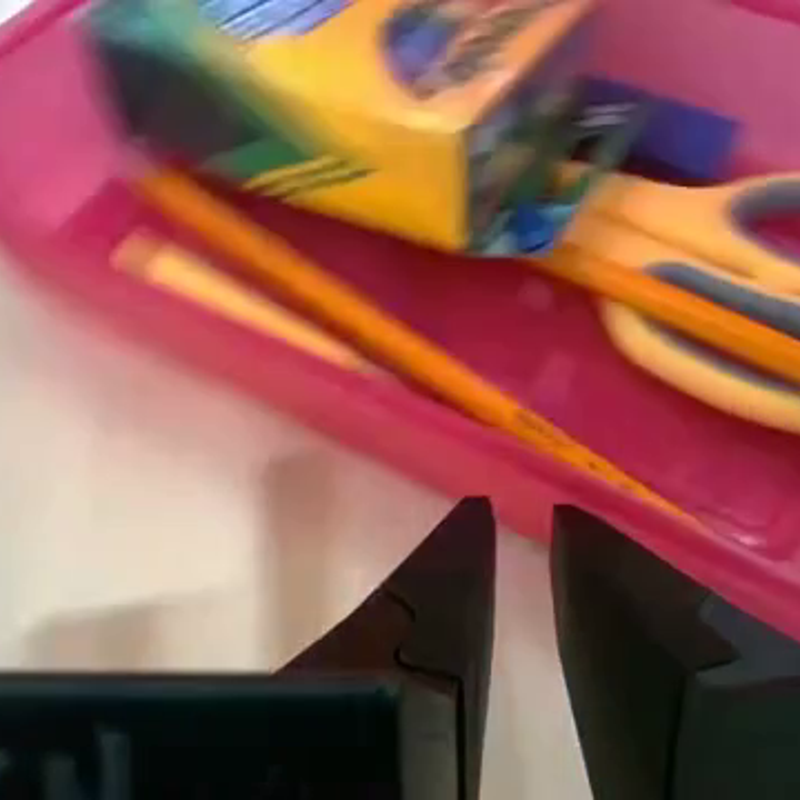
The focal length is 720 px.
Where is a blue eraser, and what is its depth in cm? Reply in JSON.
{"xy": [685, 141], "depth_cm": 18.6}
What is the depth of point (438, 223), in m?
0.146
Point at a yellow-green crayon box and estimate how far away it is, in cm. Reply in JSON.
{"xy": [374, 110], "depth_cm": 13.5}
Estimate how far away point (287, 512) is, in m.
0.145
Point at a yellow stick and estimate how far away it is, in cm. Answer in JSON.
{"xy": [330, 298], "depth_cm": 15.6}
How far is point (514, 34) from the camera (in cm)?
15.0
